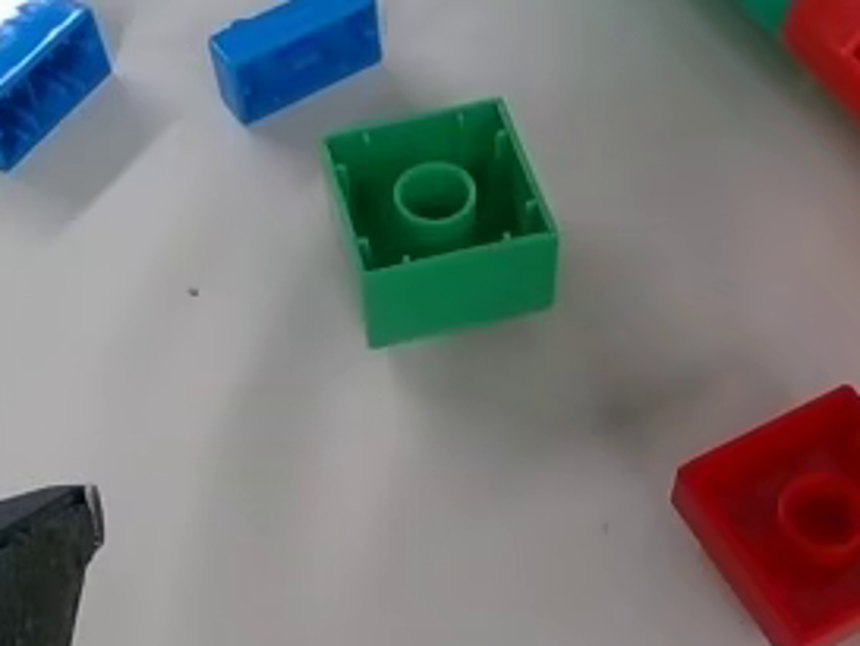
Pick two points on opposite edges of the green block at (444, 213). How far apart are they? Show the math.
Actual span ≈ 3.5 cm
Edges: (422, 117), (470, 326)
Span in pixels = √((470 - 422)² + (326 - 117)²) = 214 px
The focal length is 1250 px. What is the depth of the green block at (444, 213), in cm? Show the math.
Distance = focal length · actual span / span in pixels = 1250 · 3.5 / 214 = 20.4 cm
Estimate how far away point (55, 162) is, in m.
0.235
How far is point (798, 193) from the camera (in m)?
0.232
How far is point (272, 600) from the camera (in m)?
0.191
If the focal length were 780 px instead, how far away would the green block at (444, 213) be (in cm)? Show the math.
Distance = focal length · actual span / span in pixels = 780 · 3.5 / 214 = 12.8 cm
